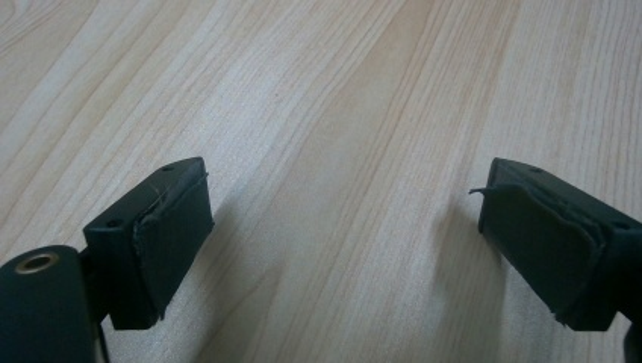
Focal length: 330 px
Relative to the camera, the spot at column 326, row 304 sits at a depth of 9.3 centimetres.
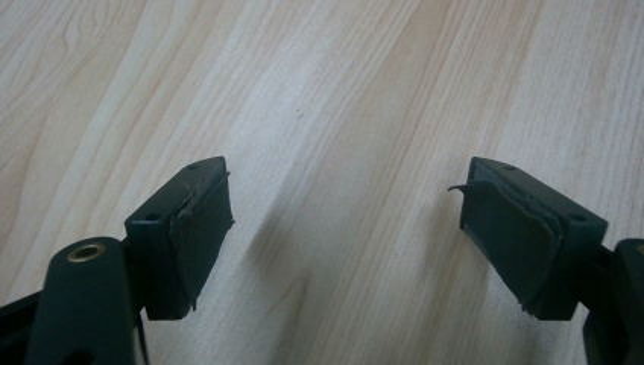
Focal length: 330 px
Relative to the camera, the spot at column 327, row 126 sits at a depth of 12.5 centimetres.
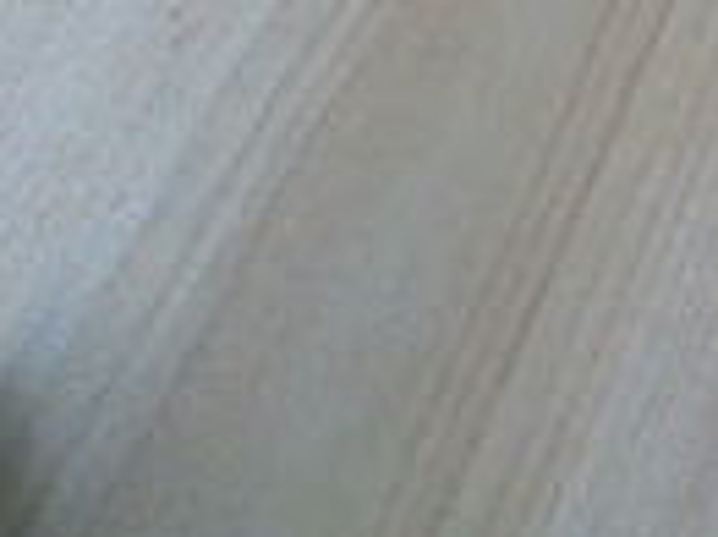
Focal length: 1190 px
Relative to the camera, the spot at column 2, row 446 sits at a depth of 10.1 centimetres.
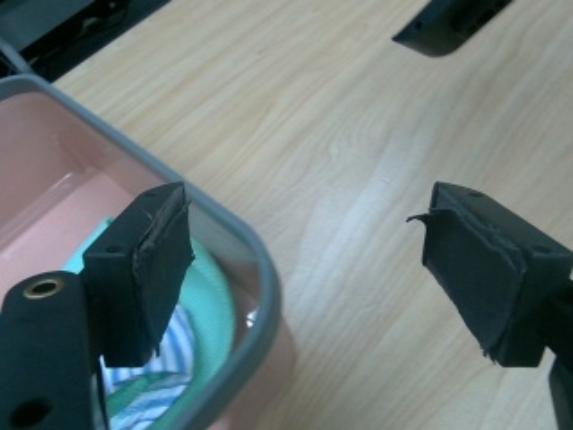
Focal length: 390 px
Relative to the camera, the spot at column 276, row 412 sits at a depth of 19.5 centimetres.
